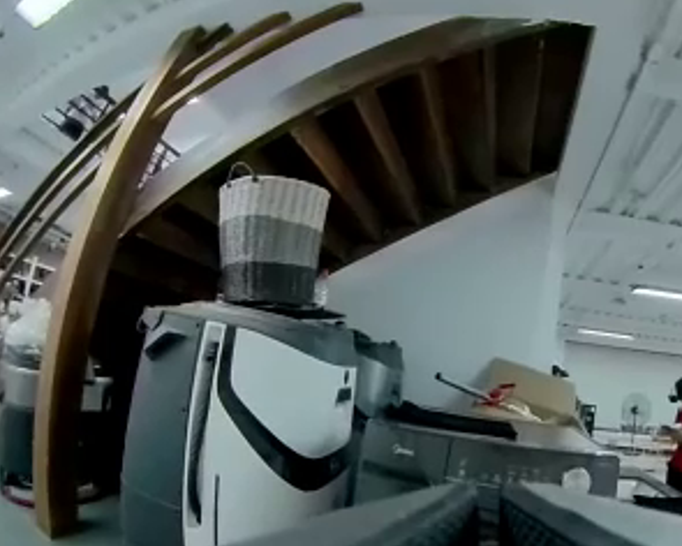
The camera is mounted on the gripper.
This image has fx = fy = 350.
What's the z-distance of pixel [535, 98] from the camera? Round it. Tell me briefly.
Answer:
Close to 1.5 m.
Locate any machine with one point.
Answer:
[484, 456]
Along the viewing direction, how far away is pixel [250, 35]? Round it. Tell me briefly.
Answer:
I'd say 1.6 m.
